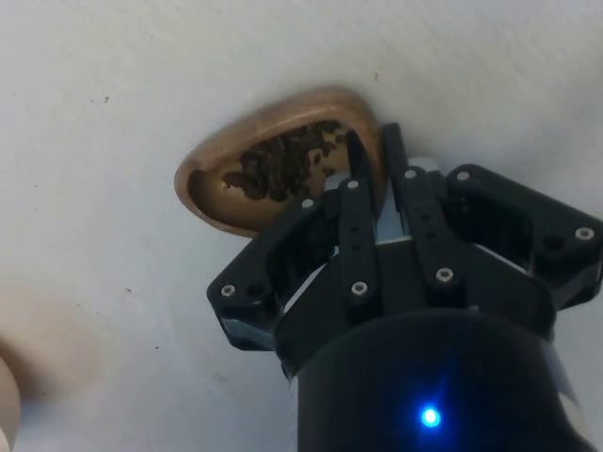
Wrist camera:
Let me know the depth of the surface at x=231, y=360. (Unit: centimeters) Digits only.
37.7

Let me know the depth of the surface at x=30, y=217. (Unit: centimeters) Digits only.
31.9

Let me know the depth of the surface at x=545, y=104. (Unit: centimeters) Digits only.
26.2

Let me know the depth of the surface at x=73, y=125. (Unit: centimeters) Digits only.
28.3

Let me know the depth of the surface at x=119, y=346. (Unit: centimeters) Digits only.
37.6

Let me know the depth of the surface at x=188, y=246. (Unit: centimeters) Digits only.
32.4

